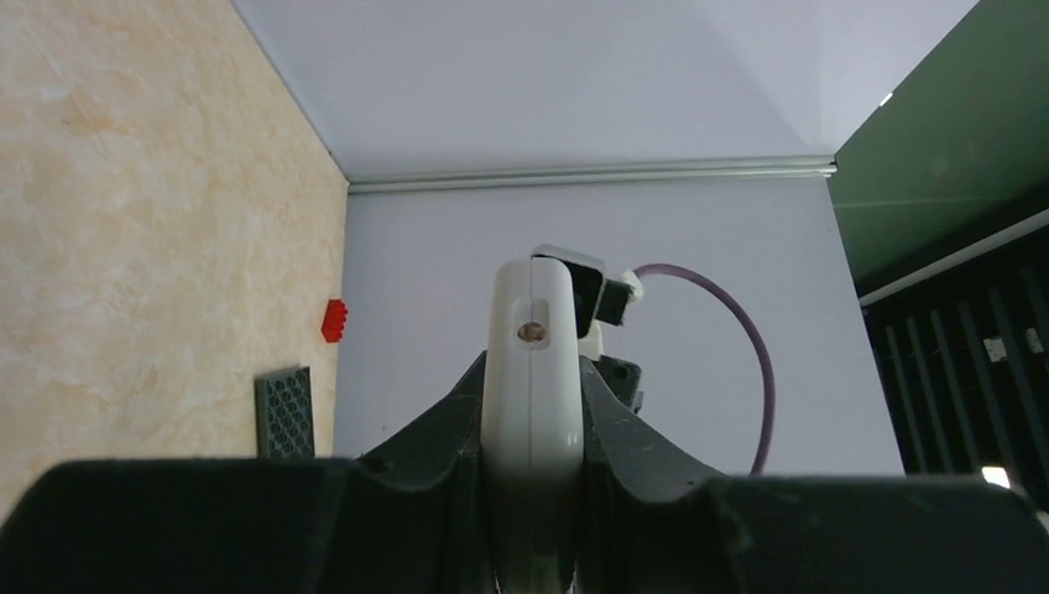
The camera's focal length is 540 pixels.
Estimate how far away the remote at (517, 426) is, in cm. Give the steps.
Actual size ≈ 1.7 cm
Opposite edges: (481, 426), (582, 426)
Size in pixels = 582 − 481 = 101 px
Depth = focal length × actual size ÷ size in pixels = 540 × 1.7 ÷ 101 = 9.1 cm
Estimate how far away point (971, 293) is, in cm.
213.2
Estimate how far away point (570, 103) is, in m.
0.864
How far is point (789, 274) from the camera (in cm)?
100.0
